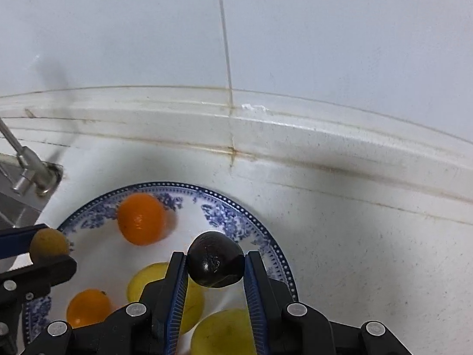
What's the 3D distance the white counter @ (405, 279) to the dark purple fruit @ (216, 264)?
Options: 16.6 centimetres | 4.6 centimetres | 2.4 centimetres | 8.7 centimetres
16.6 centimetres

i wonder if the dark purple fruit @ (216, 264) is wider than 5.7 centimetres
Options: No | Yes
No

